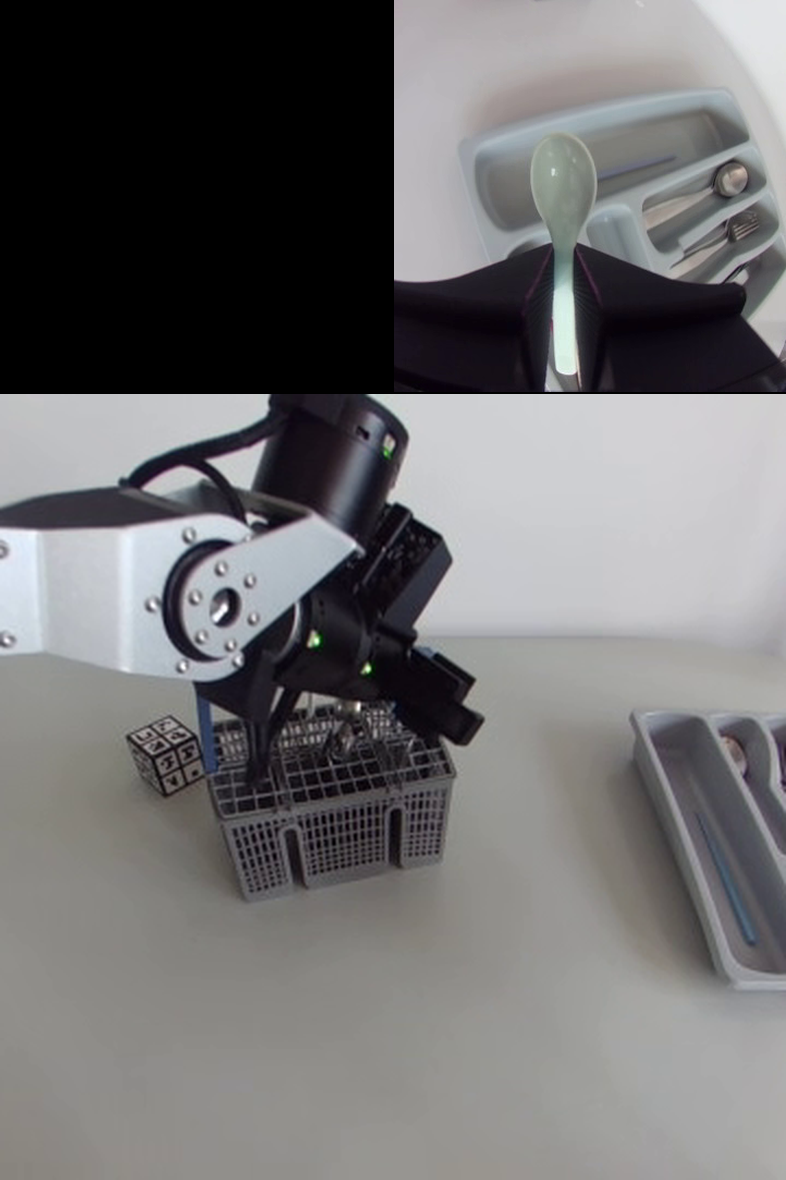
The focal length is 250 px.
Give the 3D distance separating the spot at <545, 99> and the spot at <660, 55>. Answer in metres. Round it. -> 0.23m
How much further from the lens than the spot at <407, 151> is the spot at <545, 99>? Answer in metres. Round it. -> 0.06m
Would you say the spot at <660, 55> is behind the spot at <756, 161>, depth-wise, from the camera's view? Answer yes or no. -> yes
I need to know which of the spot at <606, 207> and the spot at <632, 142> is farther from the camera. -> the spot at <632, 142>
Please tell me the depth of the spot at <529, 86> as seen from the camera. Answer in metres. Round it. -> 0.25m
